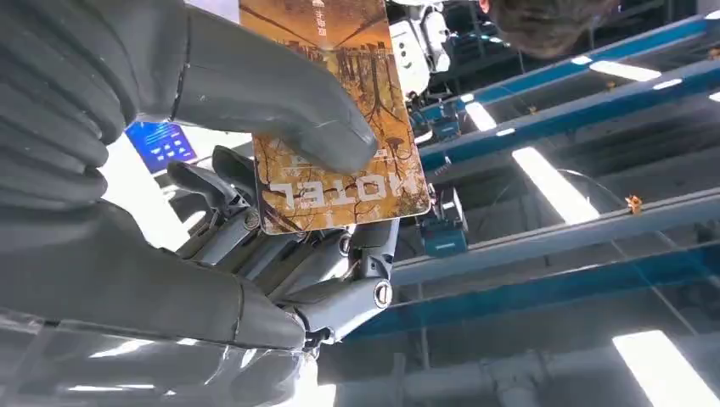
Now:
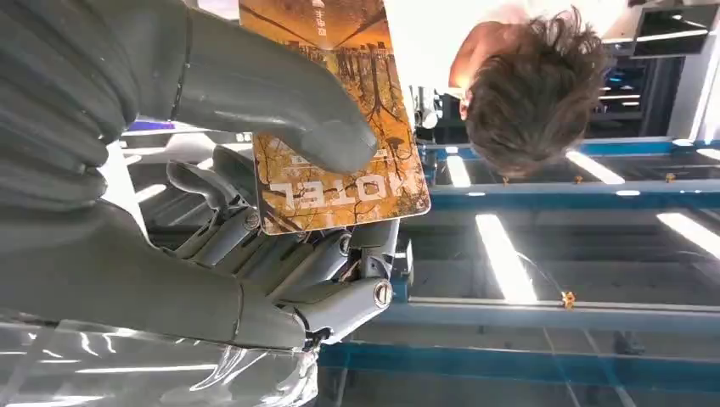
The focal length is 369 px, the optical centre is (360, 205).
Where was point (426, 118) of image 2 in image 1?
[438, 61]
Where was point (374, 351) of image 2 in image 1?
[446, 304]
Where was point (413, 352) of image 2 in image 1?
[485, 295]
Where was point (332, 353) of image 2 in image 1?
[401, 316]
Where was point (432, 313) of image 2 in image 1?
[493, 254]
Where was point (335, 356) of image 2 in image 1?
[407, 318]
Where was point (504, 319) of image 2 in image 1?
[569, 242]
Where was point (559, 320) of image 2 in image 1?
[628, 228]
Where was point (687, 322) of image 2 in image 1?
out of view
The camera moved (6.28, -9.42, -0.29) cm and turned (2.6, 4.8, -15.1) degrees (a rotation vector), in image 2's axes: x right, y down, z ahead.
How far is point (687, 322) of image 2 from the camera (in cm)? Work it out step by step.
Match in image 1: out of view, so can't triangulate
Depth by eye ≈ 213.2 cm
